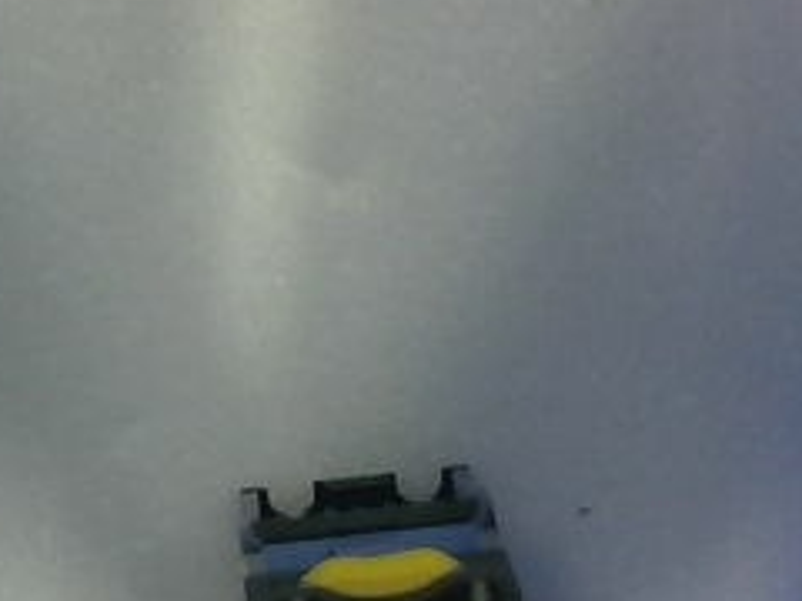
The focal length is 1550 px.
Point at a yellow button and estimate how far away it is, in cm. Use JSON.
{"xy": [406, 575], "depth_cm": 16.2}
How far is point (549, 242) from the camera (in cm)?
19.0
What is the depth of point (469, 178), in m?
0.187
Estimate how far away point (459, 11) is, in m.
0.181
